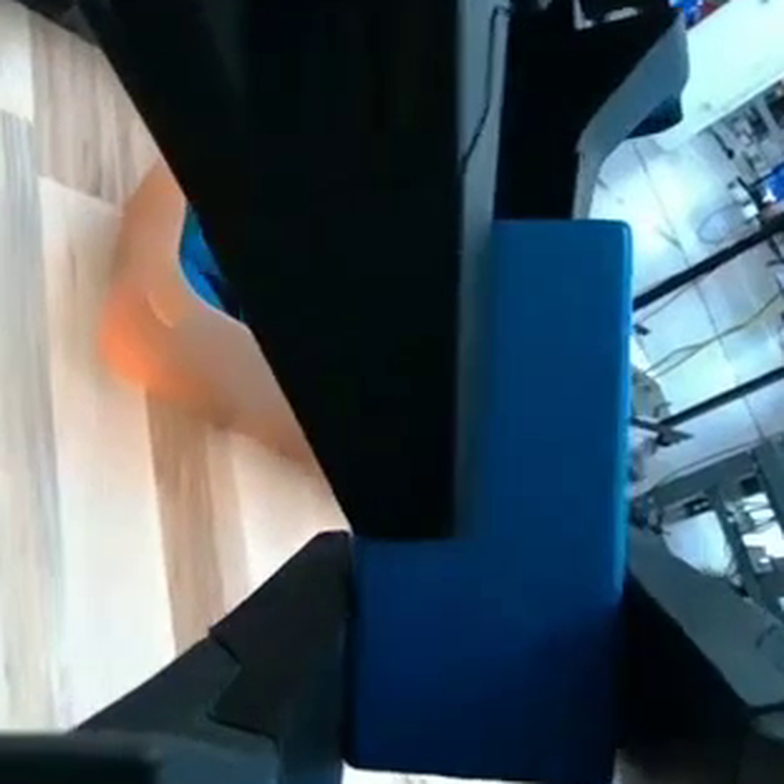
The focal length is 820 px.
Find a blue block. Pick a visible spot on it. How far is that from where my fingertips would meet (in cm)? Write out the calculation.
Where the fingertips would meet: pixel (450, 568), depth ≈ 10.9 cm
Blue block: pixel (487, 628), depth ≈ 8.7 cm
Forward = object depth - fingertip depth = 8.7 - 10.9 = -2.2 cm
Right of the fingertips ≈ 0.2 cm
Down from the fingertips ≈ 0.3 cm
Straight-line distance = √(forward² + right² + down²) = √((-2.2)² + 0.2² + 0.3²) = 2.2 cm
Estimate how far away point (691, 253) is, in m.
3.728
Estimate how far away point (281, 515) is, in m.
0.387
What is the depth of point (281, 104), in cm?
7.1
